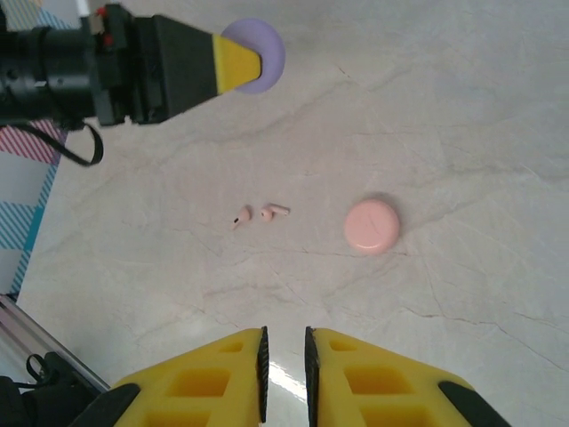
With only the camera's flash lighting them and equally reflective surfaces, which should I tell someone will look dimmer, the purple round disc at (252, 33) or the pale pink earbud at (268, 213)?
The pale pink earbud
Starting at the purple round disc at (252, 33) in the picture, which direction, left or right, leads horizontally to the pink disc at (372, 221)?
Right
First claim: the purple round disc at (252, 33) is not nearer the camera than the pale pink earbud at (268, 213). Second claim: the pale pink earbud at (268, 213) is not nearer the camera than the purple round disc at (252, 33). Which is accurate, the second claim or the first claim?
The second claim
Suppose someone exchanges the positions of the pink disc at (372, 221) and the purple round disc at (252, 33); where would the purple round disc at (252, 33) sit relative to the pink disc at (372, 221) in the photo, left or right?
Right
